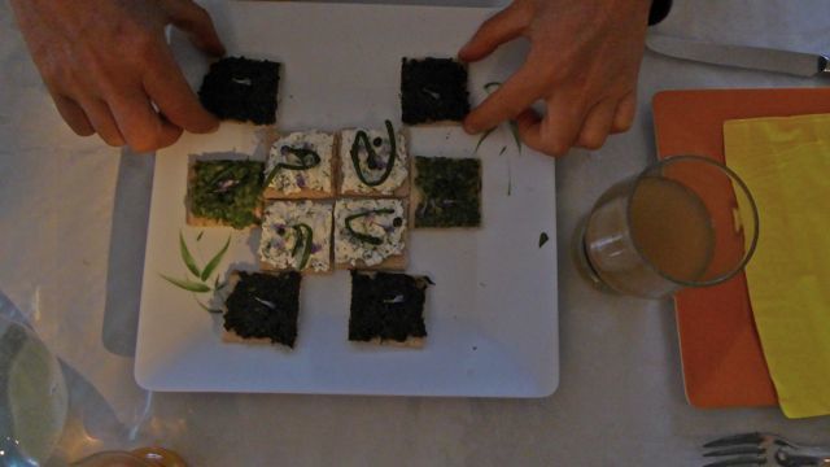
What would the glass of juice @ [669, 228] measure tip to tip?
11.5 centimeters.
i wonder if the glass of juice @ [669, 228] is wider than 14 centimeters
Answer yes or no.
No.
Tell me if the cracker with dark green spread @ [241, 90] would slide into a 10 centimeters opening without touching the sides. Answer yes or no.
Yes.
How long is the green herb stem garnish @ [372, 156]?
4.5 centimeters.
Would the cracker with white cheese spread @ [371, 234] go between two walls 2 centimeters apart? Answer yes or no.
No.
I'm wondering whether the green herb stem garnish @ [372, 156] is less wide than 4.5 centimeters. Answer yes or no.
Yes.
